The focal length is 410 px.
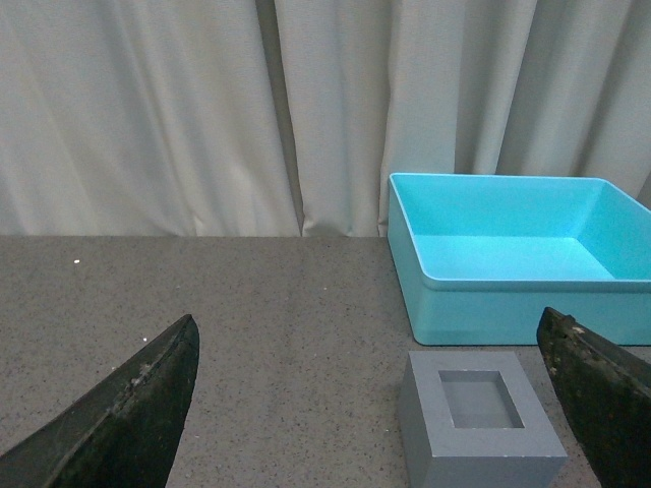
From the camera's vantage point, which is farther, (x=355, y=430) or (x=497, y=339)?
(x=497, y=339)

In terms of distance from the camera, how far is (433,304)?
1.316ft

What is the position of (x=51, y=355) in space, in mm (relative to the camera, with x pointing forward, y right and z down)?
(420, -286, 110)

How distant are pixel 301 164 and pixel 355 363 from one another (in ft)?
0.866

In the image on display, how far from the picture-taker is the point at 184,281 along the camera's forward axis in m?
0.528

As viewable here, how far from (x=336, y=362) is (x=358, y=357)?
25 mm

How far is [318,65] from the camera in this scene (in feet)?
1.551

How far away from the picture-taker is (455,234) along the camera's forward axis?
628 mm

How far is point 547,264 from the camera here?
0.579 metres

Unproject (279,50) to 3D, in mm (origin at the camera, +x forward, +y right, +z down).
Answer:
(486, -55, -241)

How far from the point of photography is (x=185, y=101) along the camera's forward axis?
506 millimetres

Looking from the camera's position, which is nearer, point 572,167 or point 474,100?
point 474,100

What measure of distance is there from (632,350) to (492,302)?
19.5 cm

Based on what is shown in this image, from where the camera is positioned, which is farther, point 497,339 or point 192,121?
point 192,121

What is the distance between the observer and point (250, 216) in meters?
0.605

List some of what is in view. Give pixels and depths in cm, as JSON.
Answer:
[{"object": "pale curtain", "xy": [153, 101], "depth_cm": 50.9}]

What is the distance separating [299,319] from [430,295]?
0.521 ft

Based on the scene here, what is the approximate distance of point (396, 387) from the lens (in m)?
0.399
